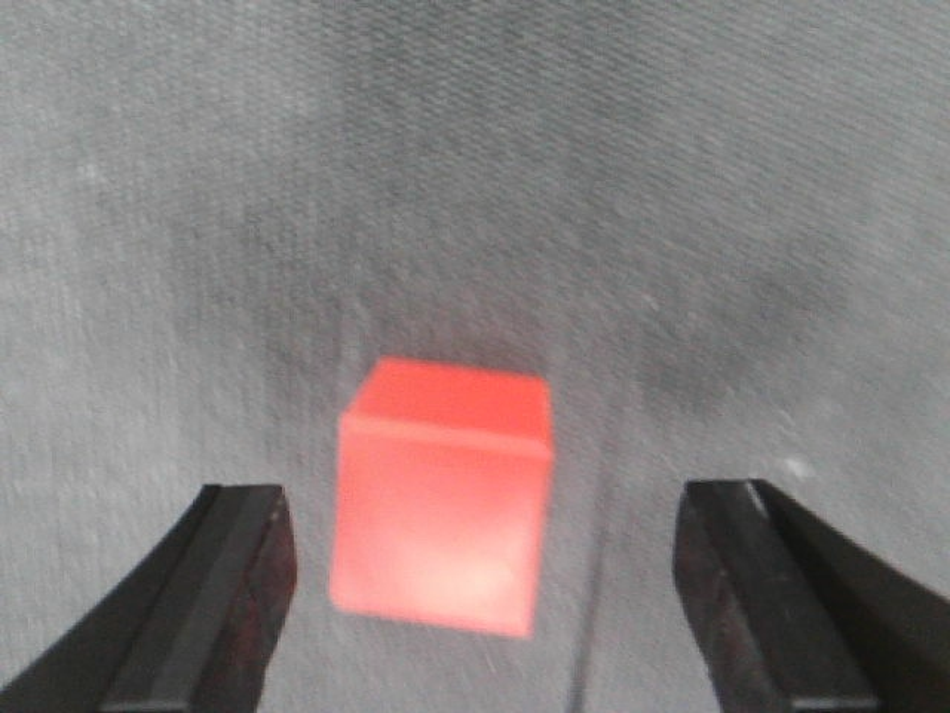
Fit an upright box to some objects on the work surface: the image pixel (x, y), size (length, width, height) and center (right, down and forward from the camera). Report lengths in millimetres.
- red cube: [444, 471]; [34, 32, 31]; [-5, 22, 129] mm

